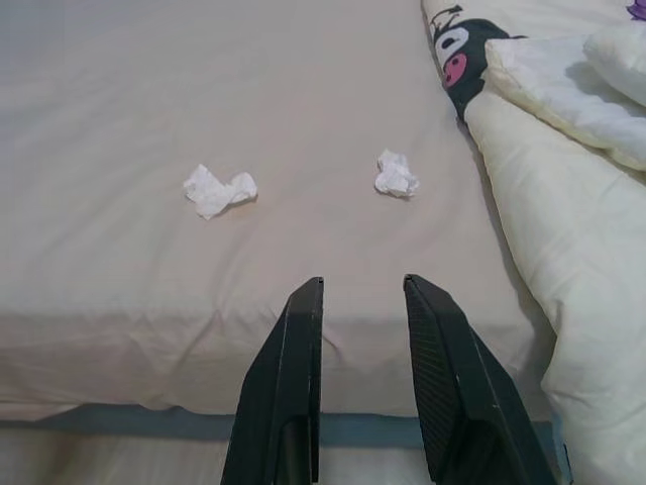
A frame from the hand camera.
> What is the depth value of the spot at pixel column 155, row 261? Give it in cm.
~35.9 cm
> Say which is nearer to the lens: the spot at pixel column 608, row 168 or the spot at pixel column 491, row 197.
the spot at pixel column 608, row 168
> Guess how far the spot at pixel column 260, row 211 is from the lens. Give it in cm.
~38.8 cm
> is the spot at pixel column 122, row 326 further away than 23 cm from cam
True or false?
true
> The spot at pixel column 131, row 236 and the spot at pixel column 608, row 168: distance? Give it in cm.
~41.3 cm
> Relative to the camera, is the spot at pixel column 131, row 236 farther off than the spot at pixel column 410, row 150? True or false?
false
